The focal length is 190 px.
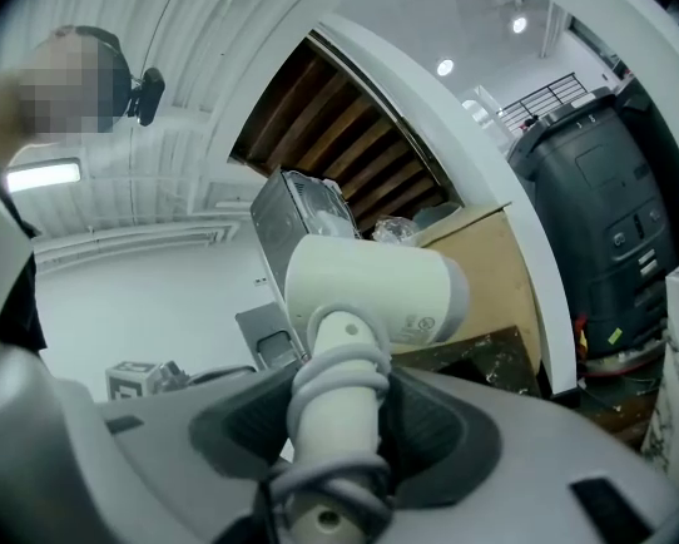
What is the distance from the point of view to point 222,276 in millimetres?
2386

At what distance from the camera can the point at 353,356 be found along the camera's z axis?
82 mm

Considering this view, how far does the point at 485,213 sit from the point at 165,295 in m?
2.81

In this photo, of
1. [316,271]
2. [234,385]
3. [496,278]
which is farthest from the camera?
[496,278]

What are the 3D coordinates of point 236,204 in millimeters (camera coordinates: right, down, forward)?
(-1293, -843, 2135)

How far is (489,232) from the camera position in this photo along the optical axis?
1.088 ft

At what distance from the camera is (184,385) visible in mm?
187

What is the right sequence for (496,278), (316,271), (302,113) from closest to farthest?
(316,271) < (496,278) < (302,113)

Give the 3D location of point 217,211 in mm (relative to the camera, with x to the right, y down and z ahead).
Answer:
(-1491, -748, 2030)

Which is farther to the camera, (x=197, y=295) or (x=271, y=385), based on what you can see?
(x=197, y=295)

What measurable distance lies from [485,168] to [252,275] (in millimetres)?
2912

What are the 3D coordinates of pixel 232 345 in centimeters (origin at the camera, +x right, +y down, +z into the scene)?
(-134.7, 91.6, 210.1)

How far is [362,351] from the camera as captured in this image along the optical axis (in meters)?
0.08

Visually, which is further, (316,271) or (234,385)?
(316,271)

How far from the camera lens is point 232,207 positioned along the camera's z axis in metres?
2.14

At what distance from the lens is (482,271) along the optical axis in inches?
14.17

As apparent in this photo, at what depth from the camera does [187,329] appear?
1816mm

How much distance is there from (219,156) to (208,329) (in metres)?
1.91

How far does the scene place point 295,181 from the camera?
1138 mm

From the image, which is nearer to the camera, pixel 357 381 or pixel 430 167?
pixel 357 381

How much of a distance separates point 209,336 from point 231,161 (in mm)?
1977

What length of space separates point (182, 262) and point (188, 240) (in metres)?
0.31

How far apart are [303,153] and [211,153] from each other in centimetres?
89.2
